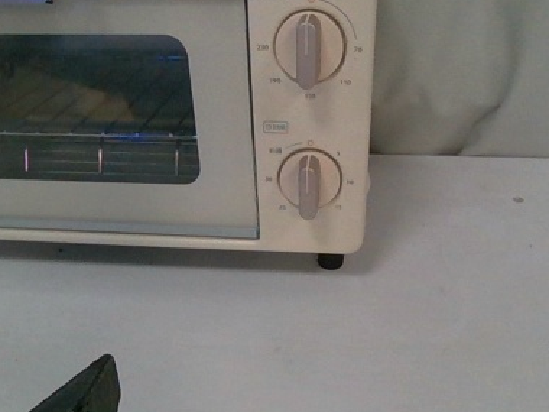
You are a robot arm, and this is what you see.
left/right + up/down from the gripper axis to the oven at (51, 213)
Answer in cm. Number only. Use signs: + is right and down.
(-16.4, 9.8)
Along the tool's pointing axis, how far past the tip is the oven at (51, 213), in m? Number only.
0.249
